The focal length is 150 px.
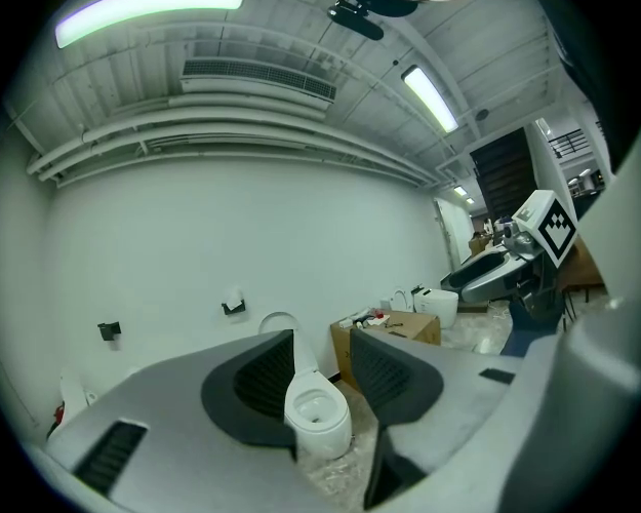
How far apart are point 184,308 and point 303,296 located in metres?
1.024

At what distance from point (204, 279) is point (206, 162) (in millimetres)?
1129

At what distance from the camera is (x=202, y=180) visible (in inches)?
45.37

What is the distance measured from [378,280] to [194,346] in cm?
208.1

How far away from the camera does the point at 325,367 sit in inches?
55.39

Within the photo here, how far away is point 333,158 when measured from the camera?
188.3 cm

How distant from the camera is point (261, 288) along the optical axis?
127.5cm

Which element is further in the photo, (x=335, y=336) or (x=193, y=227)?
(x=335, y=336)

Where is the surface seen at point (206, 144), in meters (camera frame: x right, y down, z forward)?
(-1.168, -1.146, 1.163)

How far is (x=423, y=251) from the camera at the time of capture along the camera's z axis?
272.2cm

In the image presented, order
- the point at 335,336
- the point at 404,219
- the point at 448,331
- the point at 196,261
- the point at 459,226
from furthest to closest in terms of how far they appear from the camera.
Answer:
the point at 459,226 > the point at 404,219 > the point at 448,331 > the point at 335,336 > the point at 196,261

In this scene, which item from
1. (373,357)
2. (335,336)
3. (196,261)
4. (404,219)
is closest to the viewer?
(373,357)

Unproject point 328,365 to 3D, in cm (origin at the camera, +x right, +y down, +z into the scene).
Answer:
(8.3, 114.7, 142.6)

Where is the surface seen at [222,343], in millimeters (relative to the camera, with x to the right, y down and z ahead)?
(-799, 704, 1040)

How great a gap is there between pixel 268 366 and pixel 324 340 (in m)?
1.585

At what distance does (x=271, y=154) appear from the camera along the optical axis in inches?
56.30

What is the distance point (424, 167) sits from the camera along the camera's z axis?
247.6 cm

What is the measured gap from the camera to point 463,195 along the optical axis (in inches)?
169.37

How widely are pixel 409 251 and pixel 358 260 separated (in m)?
1.262

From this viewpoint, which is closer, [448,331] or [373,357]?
[373,357]

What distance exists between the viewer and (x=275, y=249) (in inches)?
54.71

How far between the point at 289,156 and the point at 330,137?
51.6cm

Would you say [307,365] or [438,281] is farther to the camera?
[438,281]
